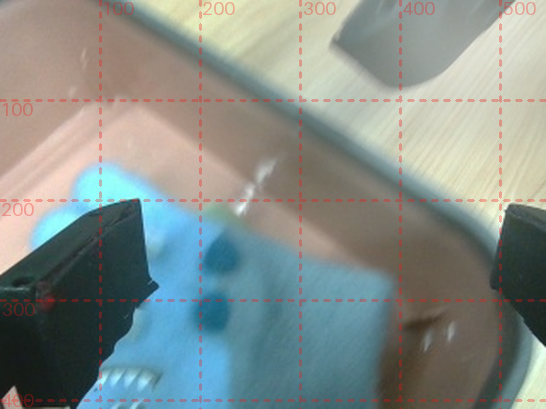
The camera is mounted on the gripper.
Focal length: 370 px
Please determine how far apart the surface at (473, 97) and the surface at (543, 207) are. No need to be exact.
82 mm.
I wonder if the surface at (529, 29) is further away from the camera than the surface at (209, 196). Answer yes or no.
Yes.
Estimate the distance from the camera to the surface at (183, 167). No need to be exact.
228 mm.
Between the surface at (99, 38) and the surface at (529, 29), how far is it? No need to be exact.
288 mm.
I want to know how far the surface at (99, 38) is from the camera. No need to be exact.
207 mm.
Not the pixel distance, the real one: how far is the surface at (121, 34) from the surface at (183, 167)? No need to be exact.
78 mm.
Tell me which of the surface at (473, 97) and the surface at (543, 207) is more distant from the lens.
The surface at (473, 97).
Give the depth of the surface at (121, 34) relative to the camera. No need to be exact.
190 mm.
